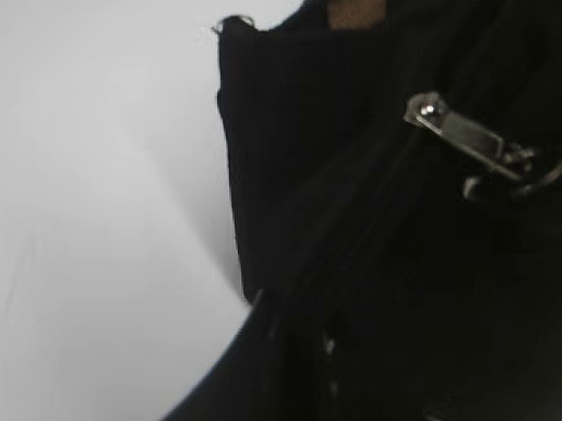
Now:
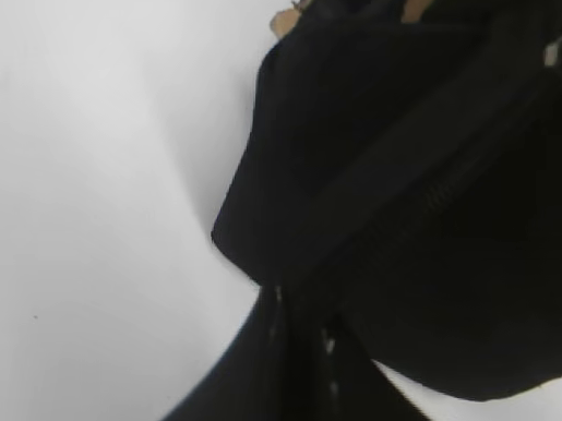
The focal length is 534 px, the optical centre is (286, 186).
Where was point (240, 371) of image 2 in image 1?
on the gripper
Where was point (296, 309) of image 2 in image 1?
on the gripper
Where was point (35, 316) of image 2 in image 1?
out of view
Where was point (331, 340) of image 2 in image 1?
on the gripper
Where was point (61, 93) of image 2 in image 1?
[68, 250]
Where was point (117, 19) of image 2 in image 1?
[112, 167]
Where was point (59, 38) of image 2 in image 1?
[60, 198]
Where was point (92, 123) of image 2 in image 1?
[100, 274]
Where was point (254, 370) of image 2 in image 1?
on the gripper
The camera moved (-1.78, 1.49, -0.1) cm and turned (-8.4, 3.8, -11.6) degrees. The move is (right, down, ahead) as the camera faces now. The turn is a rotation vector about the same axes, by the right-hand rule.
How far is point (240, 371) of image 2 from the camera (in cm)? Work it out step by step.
Match in image 1: it moves with the camera, so can't triangulate
Depth ≈ 8.3 cm
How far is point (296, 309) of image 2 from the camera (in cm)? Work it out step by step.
Match in image 1: it moves with the camera, so can't triangulate
Depth ≈ 10.5 cm
